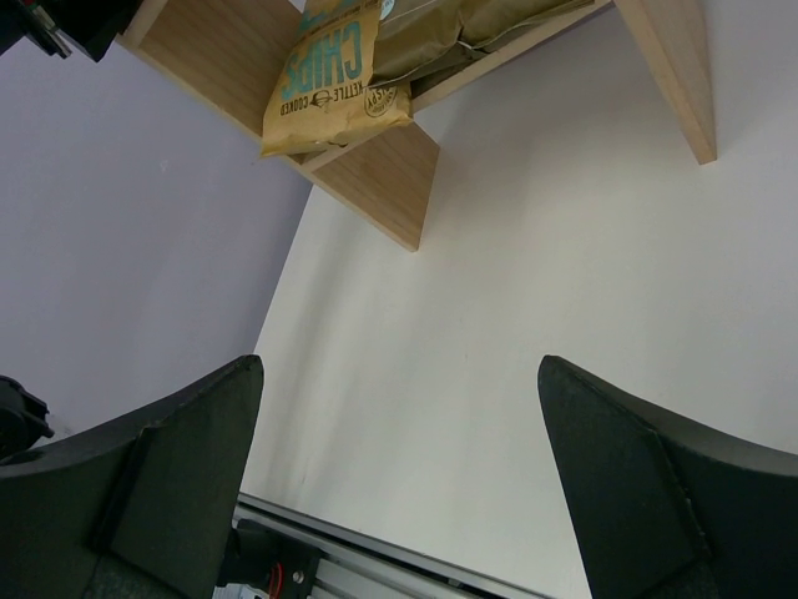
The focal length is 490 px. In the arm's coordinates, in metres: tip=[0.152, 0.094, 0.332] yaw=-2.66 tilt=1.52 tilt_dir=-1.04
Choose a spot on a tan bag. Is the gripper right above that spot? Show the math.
Tan bag: at (322, 106)
Spot straight below the gripper: (720, 526)
Offset right in the image ≈ -0.155 m
Offset up in the image ≈ 0.373 m
Image right, in the arm's axes = (cos(yaw), sin(yaw)) = (cos(-2.66), sin(-2.66)) = (-0.886, -0.463)
Image up, in the arm's axes = (-sin(yaw), cos(yaw)) = (0.463, -0.886)
Move = offset right × image right + offset up × image up = -0.155 × (-0.886, -0.463) + 0.373 × (0.463, -0.886) = (0.310, -0.259) m
Target = tip + move = (0.152, 0.094) + (0.310, -0.259) = (0.462, -0.165) m
Length of the move = √(0.310² + (-0.259)²) = 0.404 m
Lined up (within 0.02 m)? 0.404 ≥ 0.02, so no
